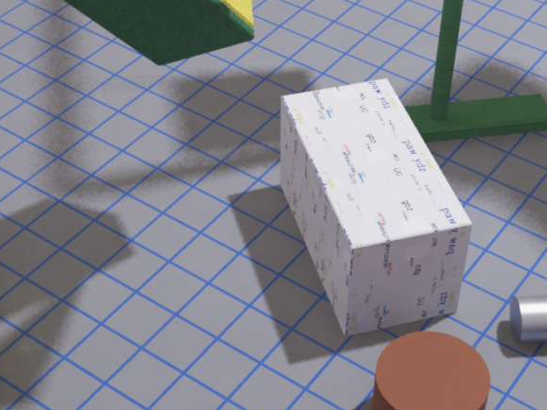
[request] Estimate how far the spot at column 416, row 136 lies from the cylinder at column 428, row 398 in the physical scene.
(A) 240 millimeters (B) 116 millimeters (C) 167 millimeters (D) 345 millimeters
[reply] (C) 167 millimeters
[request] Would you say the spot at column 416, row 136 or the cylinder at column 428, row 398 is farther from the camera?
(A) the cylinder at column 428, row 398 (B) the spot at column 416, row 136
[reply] (B) the spot at column 416, row 136
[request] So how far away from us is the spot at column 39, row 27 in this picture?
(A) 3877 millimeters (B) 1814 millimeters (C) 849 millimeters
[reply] (C) 849 millimeters
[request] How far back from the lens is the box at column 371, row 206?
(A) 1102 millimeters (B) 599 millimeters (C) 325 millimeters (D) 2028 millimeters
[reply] (B) 599 millimeters
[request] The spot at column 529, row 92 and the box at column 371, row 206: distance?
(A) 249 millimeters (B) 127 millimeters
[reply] (A) 249 millimeters
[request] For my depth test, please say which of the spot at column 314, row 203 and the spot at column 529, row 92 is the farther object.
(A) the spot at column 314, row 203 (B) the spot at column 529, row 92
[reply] (B) the spot at column 529, row 92
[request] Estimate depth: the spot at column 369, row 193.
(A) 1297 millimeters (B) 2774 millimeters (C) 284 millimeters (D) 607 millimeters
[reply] (D) 607 millimeters
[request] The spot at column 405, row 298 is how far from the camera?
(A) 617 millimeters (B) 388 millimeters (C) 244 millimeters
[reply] (A) 617 millimeters
